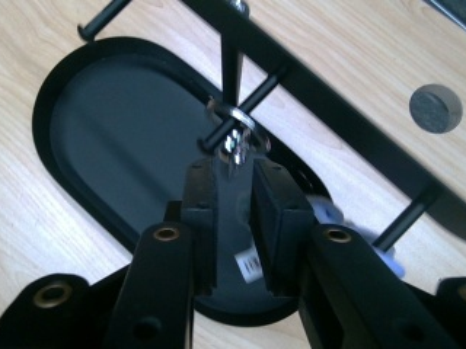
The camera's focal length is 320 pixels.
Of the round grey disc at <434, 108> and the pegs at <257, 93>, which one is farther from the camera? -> The round grey disc is further away.
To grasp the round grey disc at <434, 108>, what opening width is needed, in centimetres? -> 5.0 centimetres
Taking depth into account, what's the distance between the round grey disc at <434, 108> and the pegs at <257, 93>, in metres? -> Straight line: 0.275 metres.
